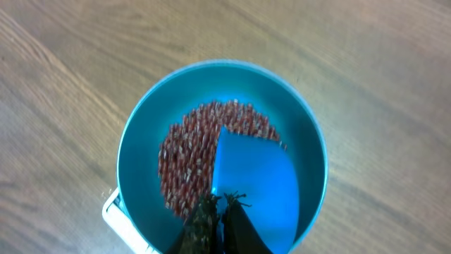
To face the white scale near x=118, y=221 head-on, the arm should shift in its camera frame down.
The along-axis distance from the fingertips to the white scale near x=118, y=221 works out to one hundred twenty-four millimetres.
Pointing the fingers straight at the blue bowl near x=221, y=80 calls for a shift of three millimetres left and twenty millimetres up.
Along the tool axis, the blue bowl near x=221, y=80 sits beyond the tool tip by one hundred forty-four millimetres.
